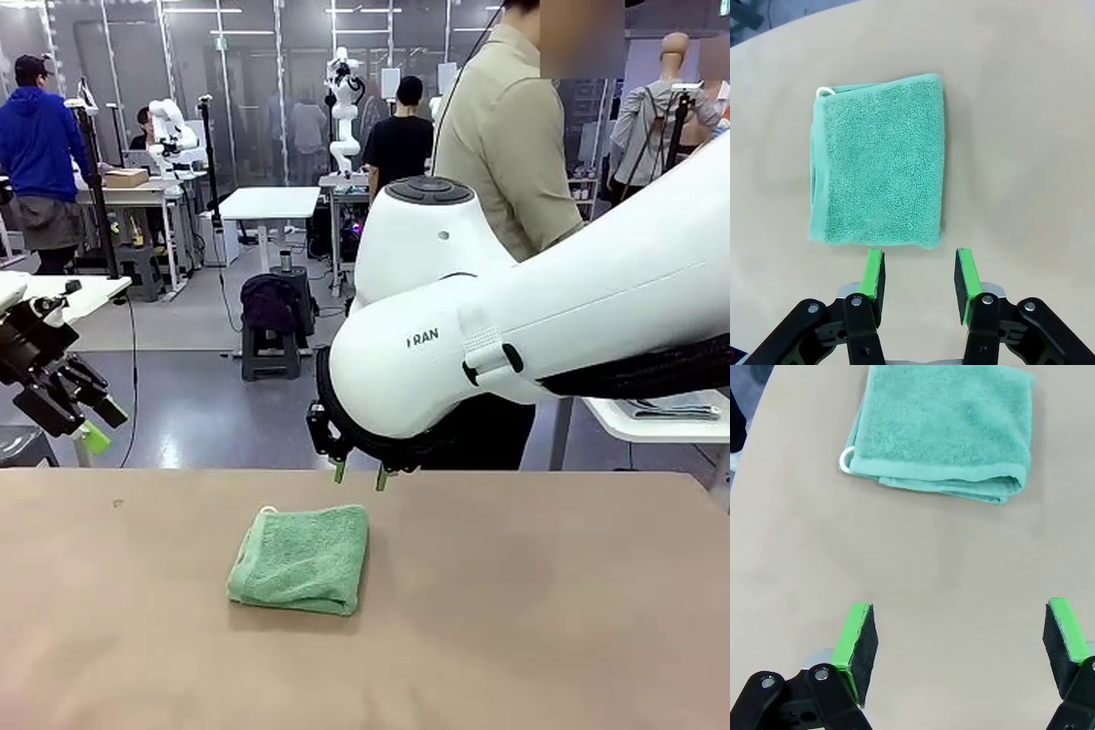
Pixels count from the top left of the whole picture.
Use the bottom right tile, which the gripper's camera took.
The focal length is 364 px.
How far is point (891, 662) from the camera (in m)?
0.333
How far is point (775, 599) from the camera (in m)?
0.338
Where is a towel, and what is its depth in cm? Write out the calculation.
Location: (941, 425)
Endpoints: (858, 411), (1031, 437)
Size in the image = sqrt((1031 - 858)**2 + (437 - 411)**2) = 175 px
Real size ~ 19.7 cm
Distance from the camera = focal length * real size / size in the image = 364 * 19.7 / 175 = 41.0 cm
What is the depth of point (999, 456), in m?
0.381
